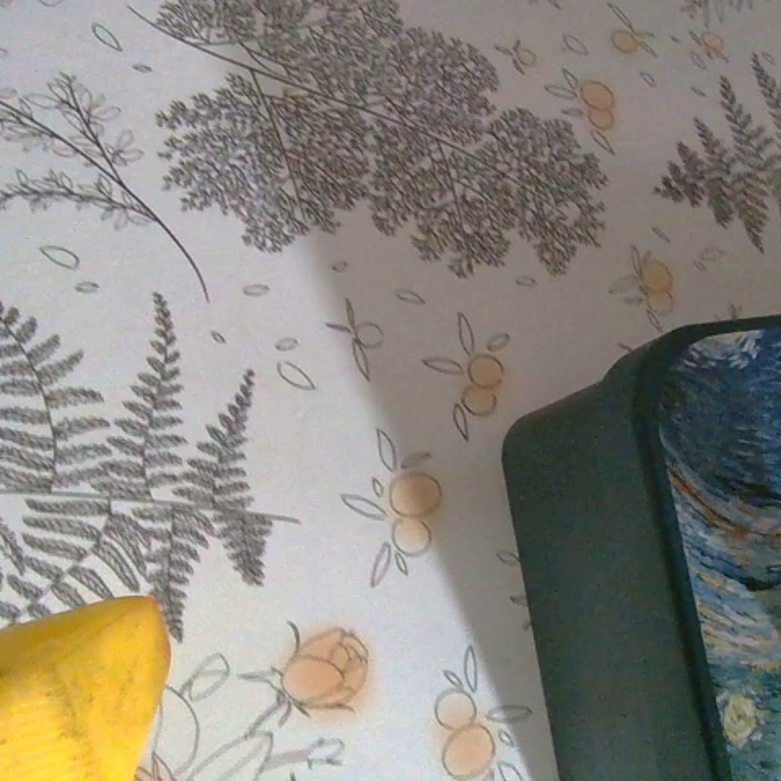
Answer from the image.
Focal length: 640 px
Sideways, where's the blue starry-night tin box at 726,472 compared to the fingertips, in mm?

37 mm right

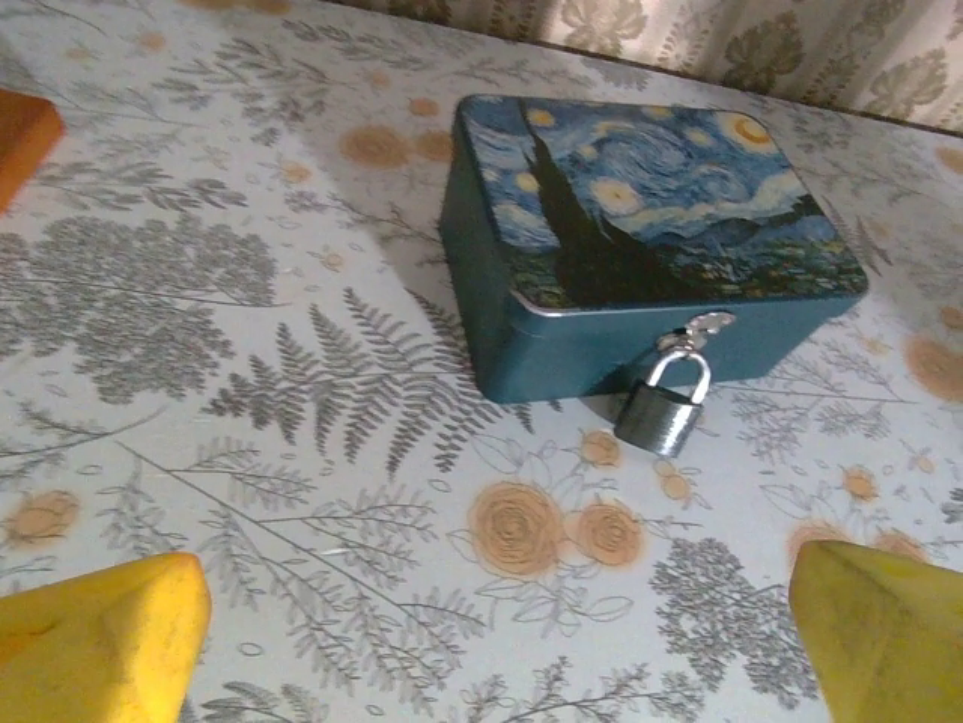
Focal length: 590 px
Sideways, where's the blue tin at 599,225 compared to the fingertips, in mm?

44 mm right

